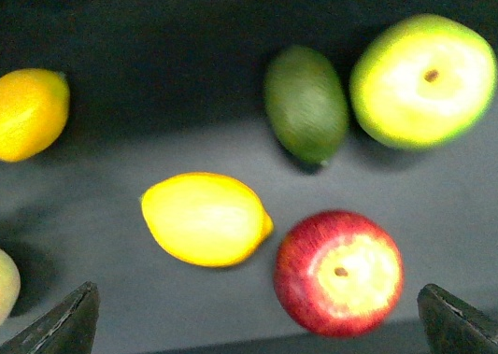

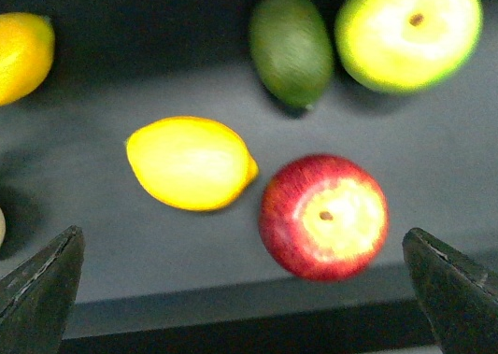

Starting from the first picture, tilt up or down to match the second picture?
Down
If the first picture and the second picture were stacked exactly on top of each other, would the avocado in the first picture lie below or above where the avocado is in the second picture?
Below
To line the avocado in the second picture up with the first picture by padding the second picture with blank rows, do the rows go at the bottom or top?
Top
